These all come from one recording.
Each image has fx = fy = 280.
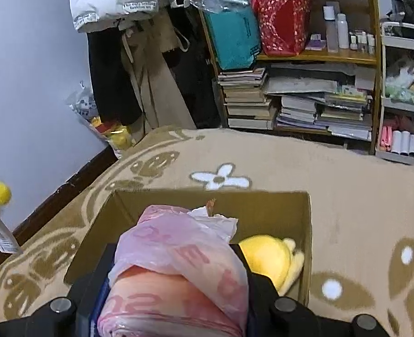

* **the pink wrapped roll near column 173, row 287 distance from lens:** 0.082 metres
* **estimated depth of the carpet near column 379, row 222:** 0.360 metres
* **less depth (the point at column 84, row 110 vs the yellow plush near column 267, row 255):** The yellow plush near column 267, row 255
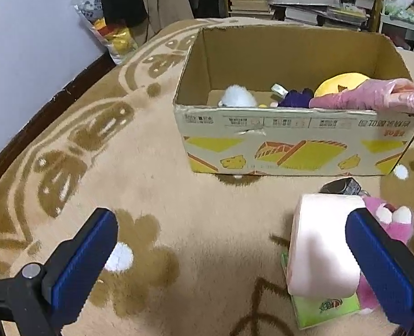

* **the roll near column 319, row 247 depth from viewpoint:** 0.177 metres
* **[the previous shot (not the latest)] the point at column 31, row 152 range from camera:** 1.106 metres
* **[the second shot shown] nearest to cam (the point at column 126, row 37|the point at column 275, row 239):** The point at column 275, row 239
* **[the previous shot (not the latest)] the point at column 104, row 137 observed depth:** 1.297 metres
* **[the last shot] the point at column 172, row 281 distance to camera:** 0.255 metres
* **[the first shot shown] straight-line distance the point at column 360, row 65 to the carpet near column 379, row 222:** 0.828 metres
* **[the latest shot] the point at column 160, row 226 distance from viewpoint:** 0.294 metres
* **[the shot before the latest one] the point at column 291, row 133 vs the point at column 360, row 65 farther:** The point at column 291, row 133
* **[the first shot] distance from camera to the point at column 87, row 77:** 1.254 metres
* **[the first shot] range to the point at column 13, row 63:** 0.947 metres
